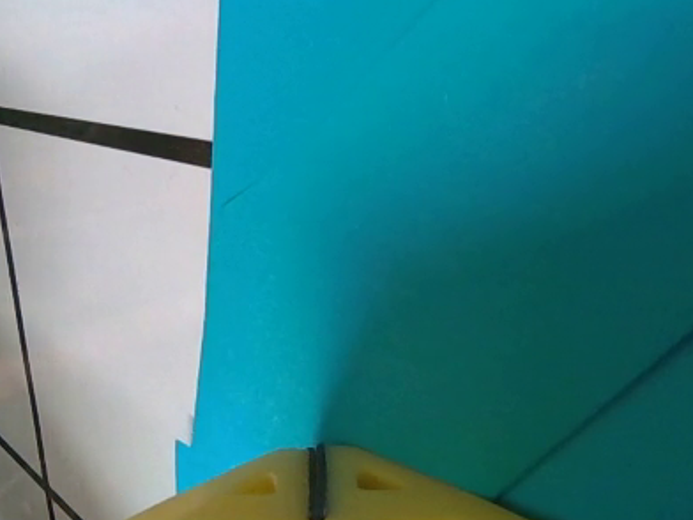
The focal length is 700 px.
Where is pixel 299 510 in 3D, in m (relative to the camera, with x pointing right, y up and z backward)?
(-0.005, -0.026, -0.073)

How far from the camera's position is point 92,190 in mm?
125

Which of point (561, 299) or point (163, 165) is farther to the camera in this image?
point (163, 165)

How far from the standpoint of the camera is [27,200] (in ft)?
0.48

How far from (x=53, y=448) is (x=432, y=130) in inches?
5.75

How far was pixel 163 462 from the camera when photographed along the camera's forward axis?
0.13 meters

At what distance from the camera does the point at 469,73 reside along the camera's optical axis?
0.214 feet

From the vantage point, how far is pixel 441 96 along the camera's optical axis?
0.223ft

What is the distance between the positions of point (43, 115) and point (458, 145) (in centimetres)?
9.6

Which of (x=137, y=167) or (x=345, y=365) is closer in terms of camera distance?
(x=345, y=365)

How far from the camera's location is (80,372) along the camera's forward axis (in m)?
0.15

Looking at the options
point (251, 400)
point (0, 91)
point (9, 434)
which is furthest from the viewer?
point (9, 434)

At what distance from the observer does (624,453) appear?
2.55 inches

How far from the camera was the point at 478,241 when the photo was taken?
2.74 inches

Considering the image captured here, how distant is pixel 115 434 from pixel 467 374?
96 mm

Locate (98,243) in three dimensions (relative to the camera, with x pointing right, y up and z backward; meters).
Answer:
(-0.047, 0.003, -0.129)

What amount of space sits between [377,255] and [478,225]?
0.55 inches

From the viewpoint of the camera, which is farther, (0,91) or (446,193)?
(0,91)

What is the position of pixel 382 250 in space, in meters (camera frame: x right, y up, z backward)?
(0.004, 0.001, -0.078)

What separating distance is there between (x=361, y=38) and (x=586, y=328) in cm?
3.6

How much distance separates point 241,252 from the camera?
0.10m

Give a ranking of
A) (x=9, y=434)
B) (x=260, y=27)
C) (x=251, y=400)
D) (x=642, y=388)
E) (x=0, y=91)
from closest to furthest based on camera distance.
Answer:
1. (x=642, y=388)
2. (x=260, y=27)
3. (x=251, y=400)
4. (x=0, y=91)
5. (x=9, y=434)
